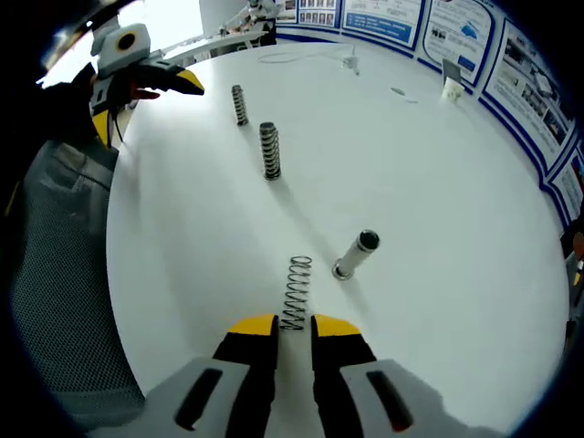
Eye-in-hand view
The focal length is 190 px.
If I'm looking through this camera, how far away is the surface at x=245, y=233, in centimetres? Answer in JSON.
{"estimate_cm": 15.4}
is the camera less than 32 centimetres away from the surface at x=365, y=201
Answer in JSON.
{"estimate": true}
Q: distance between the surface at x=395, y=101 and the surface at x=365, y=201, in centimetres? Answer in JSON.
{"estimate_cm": 29.3}
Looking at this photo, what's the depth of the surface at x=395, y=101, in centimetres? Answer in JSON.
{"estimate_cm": 29.1}
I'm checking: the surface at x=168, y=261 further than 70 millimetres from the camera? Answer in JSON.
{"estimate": true}
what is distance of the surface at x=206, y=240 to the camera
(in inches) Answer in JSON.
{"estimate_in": 5.9}
